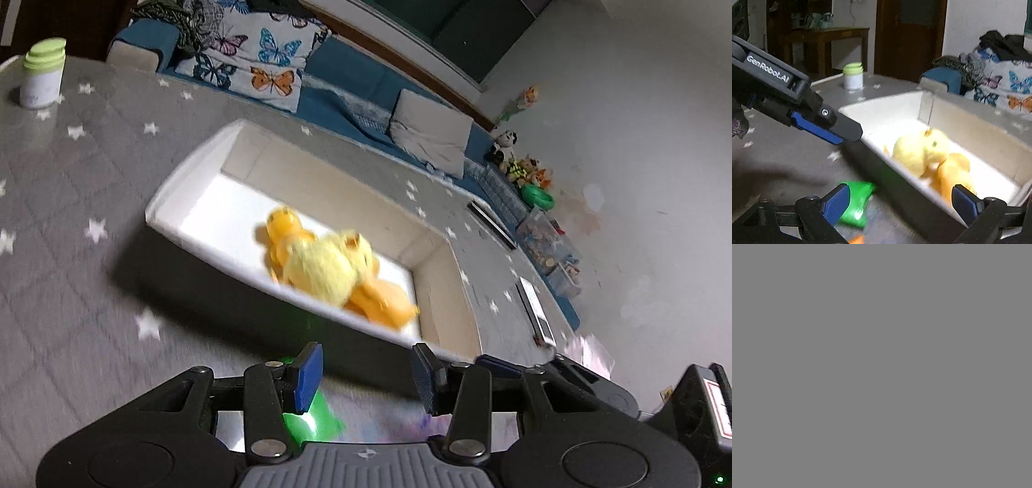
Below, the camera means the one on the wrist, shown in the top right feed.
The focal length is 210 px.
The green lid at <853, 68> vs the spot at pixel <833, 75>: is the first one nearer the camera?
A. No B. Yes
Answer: B
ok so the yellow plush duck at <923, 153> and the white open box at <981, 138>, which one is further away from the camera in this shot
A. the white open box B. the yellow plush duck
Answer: A
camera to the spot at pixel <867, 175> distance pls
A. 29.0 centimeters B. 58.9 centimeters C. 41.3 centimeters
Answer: A
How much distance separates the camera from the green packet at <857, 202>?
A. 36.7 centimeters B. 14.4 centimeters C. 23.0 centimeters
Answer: C
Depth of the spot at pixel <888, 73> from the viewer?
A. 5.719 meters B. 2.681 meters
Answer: B
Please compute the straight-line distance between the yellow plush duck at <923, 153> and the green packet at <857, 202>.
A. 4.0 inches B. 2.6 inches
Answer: A
